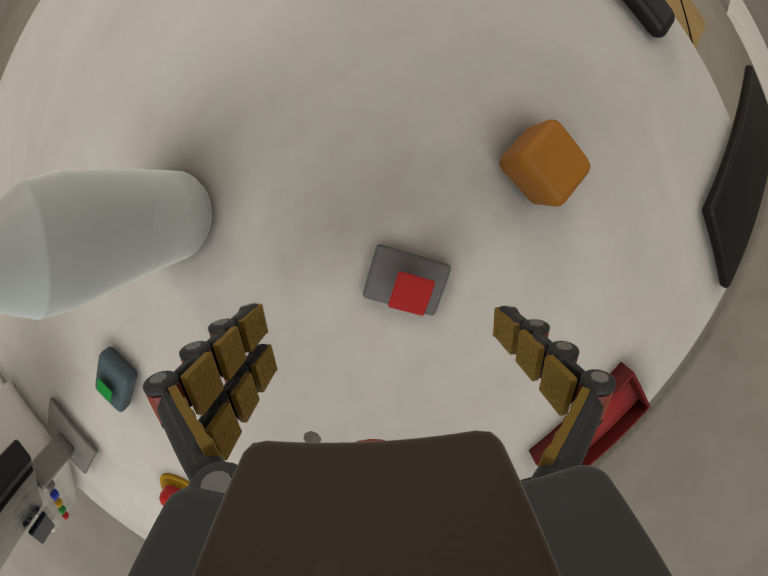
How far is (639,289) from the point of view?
24.3 cm

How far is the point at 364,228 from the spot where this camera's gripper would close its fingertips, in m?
0.088

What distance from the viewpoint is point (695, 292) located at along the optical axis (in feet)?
0.817

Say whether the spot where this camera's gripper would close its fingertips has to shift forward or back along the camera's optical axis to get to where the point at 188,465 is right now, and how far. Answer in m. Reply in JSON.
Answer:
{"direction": "back", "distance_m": 0.114}

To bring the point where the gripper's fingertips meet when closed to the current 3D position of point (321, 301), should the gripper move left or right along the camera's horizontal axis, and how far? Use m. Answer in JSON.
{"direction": "left", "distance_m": 0.049}

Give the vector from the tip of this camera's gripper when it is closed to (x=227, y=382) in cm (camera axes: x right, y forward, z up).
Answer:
(-7.6, -3.9, -2.3)

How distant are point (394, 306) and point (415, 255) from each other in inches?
1.78

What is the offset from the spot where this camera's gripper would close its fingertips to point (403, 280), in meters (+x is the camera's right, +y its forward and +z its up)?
(0.014, 0.026, 0.029)

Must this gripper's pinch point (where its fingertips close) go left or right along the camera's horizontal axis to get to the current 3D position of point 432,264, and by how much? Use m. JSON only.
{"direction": "right", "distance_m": 0.038}

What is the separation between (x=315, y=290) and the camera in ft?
0.768

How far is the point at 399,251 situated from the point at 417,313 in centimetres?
4.9

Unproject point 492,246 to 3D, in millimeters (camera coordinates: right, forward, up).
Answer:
(87, 227, 33)

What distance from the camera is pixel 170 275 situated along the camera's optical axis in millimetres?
226

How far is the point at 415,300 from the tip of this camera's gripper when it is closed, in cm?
4.1

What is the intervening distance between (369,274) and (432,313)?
5.9 centimetres

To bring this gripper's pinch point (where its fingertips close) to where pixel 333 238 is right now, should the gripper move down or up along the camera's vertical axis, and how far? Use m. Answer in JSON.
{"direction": "up", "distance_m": 0.062}

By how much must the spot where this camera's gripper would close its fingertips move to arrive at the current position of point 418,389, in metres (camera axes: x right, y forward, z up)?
(0.034, 0.099, -0.071)

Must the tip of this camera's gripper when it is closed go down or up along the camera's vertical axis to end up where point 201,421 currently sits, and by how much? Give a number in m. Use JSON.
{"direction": "down", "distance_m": 0.031}

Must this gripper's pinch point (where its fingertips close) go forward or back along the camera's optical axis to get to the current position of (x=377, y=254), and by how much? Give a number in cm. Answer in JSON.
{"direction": "forward", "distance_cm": 5.0}

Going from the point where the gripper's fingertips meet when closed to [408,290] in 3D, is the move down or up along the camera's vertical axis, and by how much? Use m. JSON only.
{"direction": "up", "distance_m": 0.023}
